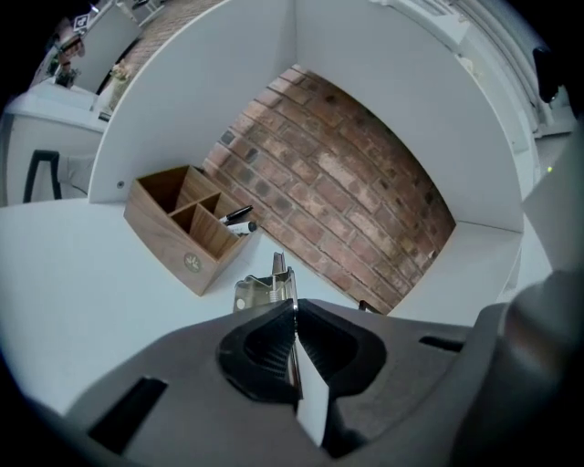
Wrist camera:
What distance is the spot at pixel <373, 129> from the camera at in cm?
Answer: 32.6
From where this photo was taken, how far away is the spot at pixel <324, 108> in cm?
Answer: 32.2
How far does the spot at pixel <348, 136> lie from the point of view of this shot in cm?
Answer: 33.6
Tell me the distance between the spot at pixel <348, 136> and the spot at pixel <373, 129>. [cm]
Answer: 9.2
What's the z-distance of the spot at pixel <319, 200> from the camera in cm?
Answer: 37.5
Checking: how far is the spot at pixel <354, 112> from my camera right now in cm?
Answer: 31.9
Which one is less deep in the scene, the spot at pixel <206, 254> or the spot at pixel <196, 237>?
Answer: spot at pixel <206, 254>
